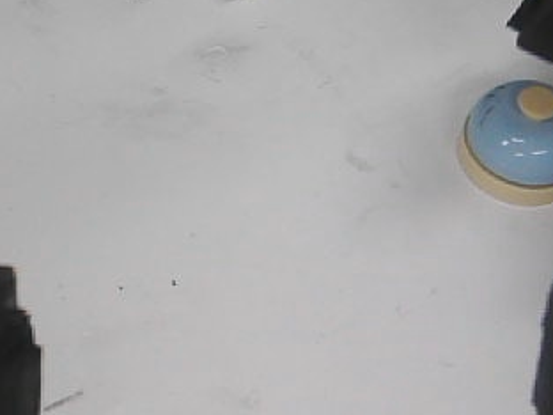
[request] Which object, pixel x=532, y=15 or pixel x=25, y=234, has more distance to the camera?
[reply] pixel x=25, y=234
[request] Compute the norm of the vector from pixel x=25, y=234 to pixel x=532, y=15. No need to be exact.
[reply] 25 centimeters
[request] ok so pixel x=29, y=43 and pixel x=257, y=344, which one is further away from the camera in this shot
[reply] pixel x=29, y=43
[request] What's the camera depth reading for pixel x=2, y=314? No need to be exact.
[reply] 10 centimeters
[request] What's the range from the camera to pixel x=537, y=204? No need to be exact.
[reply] 43 centimeters
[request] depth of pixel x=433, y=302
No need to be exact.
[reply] 40 centimeters
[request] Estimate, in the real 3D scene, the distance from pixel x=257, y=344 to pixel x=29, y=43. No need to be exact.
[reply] 22 centimeters
